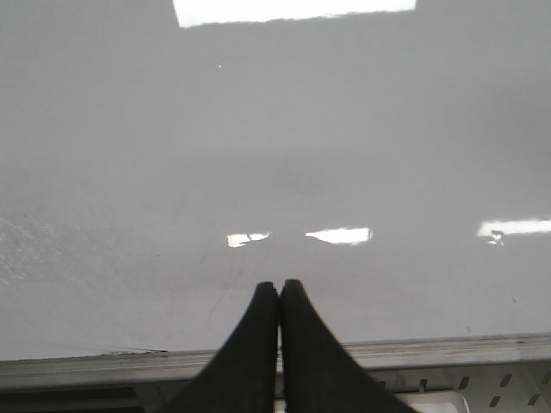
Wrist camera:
1. Looking at this photo, what's the depth of the surface at column 494, row 82?
Options: 8.1 centimeters | 15.4 centimeters | 29.4 centimeters | 56.2 centimeters
29.4 centimeters
2. Which of these is closer to the viewer: the surface at column 325, row 398 or the surface at column 102, row 176?
Options: the surface at column 102, row 176 | the surface at column 325, row 398
the surface at column 325, row 398
3. If you stretched a string from the surface at column 102, row 176 straight to the surface at column 417, row 112, how long would it be?
Options: 22.7 centimeters | 108.4 centimeters | 38.3 centimeters | 64.4 centimeters
22.7 centimeters
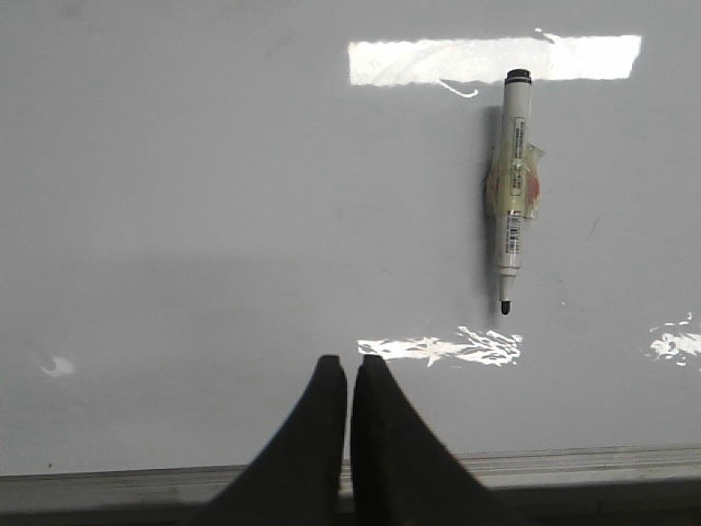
4. Looking at this photo, what's the depth of the surface at column 679, row 422?
Options: 48.6 centimeters | 31.5 centimeters
31.5 centimeters
5. If you stretched a string from the surface at column 170, row 112 straight to the surface at column 617, row 375, how long would it be?
Options: 30.2 centimeters | 15.3 centimeters
30.2 centimeters
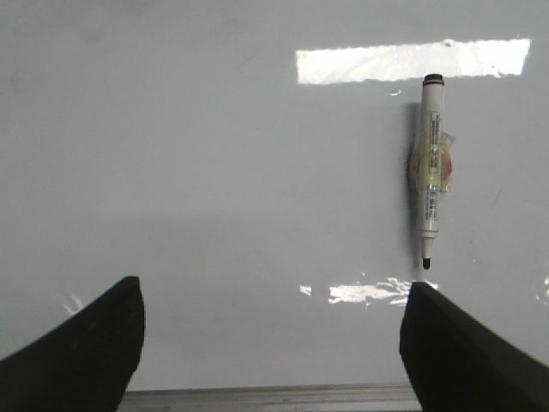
6. Looking at this photo, what's the depth of the surface at column 199, row 208?
Options: 32.0 centimeters | 69.7 centimeters | 329.9 centimeters | 151.6 centimeters
32.0 centimeters
7. If you stretched a string from the surface at column 145, row 381 straight to the surface at column 109, row 169, how long would it be?
Options: 15.7 centimeters | 24.3 centimeters | 58.0 centimeters | 37.5 centimeters
15.7 centimeters
